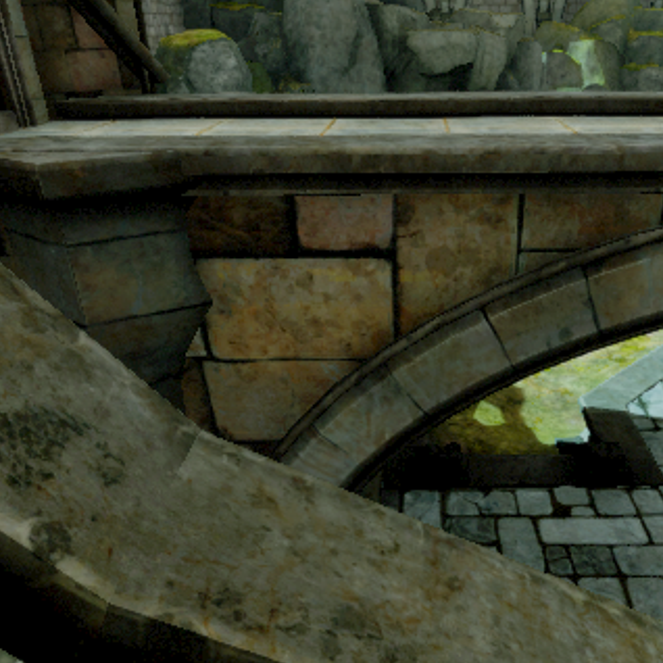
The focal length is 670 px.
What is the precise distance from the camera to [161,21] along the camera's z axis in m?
24.0

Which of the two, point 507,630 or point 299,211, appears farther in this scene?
point 299,211

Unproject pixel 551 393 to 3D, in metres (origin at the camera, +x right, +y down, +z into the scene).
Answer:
(4.59, 1.28, 13.25)

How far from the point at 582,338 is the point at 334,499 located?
4.14 m

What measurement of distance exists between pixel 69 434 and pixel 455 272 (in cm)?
422

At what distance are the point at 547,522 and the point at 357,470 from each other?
12.1ft

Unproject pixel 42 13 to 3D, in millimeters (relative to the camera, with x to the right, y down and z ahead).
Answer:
(-3141, -3521, 8191)

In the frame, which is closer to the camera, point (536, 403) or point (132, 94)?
point (132, 94)

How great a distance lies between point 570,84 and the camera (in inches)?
1185

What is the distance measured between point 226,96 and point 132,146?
3.67 meters

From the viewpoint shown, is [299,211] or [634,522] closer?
[299,211]

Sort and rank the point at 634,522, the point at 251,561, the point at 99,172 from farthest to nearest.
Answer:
the point at 634,522 > the point at 99,172 > the point at 251,561

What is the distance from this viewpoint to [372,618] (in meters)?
1.32

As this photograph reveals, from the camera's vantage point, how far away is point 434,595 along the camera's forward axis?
1.44 m

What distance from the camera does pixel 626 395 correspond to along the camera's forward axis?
433 inches

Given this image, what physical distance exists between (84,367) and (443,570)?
911 mm

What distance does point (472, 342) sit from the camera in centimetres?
529

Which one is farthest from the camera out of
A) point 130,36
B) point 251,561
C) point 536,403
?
point 536,403

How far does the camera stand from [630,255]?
4868 mm

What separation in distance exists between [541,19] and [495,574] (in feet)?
120

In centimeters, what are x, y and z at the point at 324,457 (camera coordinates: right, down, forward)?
(-3, 113, 591)

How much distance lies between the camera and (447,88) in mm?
23193

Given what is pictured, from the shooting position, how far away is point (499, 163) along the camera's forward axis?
15.4ft
